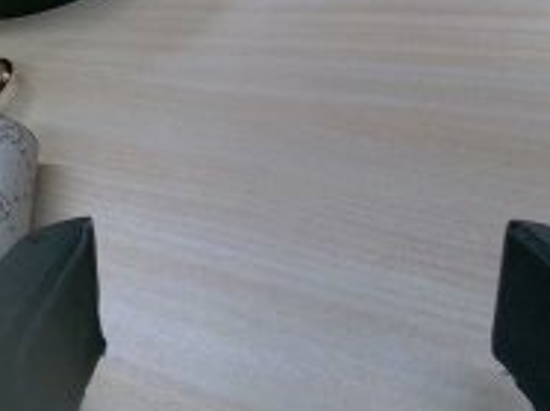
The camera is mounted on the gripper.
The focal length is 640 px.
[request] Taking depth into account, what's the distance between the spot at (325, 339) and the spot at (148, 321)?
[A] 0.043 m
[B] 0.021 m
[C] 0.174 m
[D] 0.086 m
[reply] [A] 0.043 m
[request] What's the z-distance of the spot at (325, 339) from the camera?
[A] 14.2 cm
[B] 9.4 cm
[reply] [A] 14.2 cm
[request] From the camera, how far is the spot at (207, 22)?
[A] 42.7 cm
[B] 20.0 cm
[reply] [B] 20.0 cm
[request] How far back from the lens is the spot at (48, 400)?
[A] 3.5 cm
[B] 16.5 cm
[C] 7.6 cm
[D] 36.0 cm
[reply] [C] 7.6 cm
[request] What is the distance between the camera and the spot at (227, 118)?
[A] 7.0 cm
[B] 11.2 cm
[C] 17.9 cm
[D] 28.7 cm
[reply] [C] 17.9 cm
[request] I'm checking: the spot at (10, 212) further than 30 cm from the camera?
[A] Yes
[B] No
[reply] [B] No
